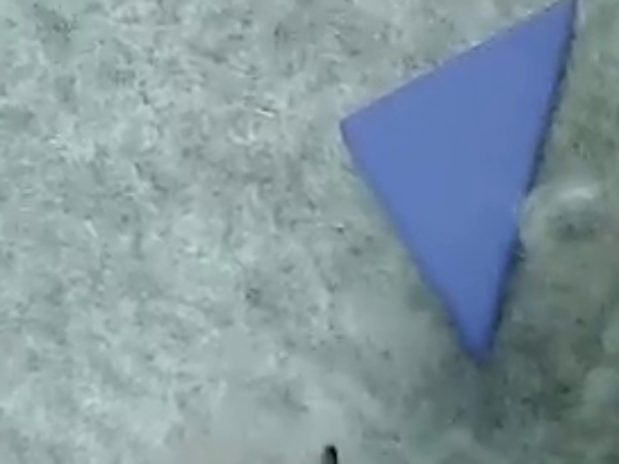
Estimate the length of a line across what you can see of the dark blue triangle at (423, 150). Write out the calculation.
Physical size ≈ 3.4 cm
Opposite edges: (343, 129), (534, 180)
Size in the image = √((534 - 343)² + (180 - 129)²) = 198 px
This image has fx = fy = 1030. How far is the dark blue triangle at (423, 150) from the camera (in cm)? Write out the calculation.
Depth = focal length · physical size / size in the image = 1030 · 3.4 / 198 = 17.7 cm
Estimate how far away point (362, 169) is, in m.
0.175
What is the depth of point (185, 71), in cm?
18.7
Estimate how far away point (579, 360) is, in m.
0.175
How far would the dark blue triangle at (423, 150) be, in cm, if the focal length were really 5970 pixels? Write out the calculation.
Depth = focal length · physical size / size in the image = 5970 · 3.4 / 198 = 102.5 cm
